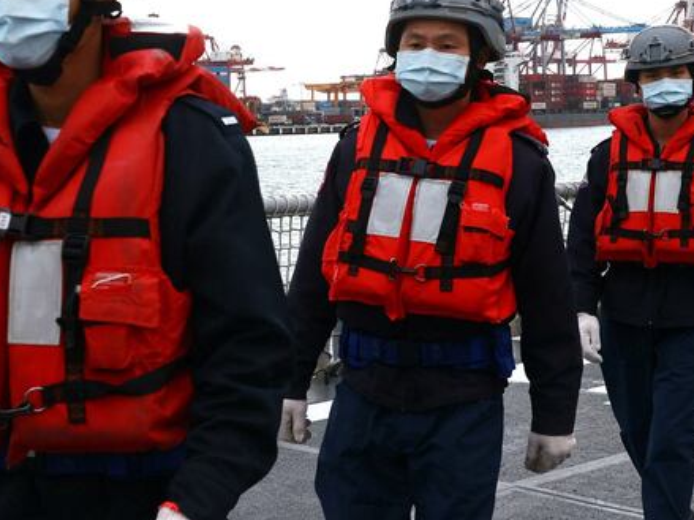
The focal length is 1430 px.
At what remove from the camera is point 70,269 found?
2.55 m

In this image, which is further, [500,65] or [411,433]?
[500,65]

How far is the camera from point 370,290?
4.01 meters

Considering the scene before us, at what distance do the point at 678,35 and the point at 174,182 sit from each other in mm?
3957

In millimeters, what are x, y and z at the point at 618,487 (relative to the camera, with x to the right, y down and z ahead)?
(1345, 1126, 7074)

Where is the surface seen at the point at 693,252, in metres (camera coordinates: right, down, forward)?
(1.40, -0.03, 5.74)

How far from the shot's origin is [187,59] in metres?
2.71

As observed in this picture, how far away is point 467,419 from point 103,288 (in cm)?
171

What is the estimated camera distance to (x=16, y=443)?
2.56 metres

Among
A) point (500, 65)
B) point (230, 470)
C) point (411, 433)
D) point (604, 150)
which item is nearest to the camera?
point (230, 470)

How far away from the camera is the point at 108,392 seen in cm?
253

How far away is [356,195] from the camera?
163 inches

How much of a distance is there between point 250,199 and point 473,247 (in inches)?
55.8

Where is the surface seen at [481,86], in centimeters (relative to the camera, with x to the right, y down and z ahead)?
(40, -51, 421)

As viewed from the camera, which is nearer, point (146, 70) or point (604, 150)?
point (146, 70)

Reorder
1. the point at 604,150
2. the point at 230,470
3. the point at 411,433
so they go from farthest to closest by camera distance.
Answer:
the point at 604,150
the point at 411,433
the point at 230,470

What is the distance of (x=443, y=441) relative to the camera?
3951mm

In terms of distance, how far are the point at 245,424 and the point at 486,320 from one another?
5.00 feet

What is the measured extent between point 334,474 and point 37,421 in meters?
1.71

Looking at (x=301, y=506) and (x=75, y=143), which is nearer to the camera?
(x=75, y=143)

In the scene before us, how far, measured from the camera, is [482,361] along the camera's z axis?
4018mm

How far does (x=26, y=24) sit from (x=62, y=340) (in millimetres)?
572

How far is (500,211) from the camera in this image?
3.97 m
